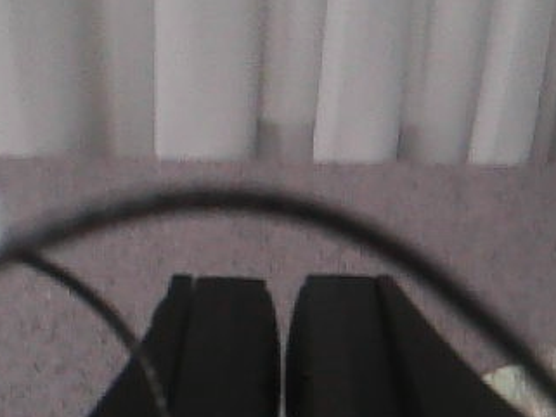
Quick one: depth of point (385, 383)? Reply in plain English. 9.6 cm from the camera.
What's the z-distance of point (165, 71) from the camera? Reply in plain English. Estimated at 66.0 cm.
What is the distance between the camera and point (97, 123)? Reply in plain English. Around 74.7 cm.
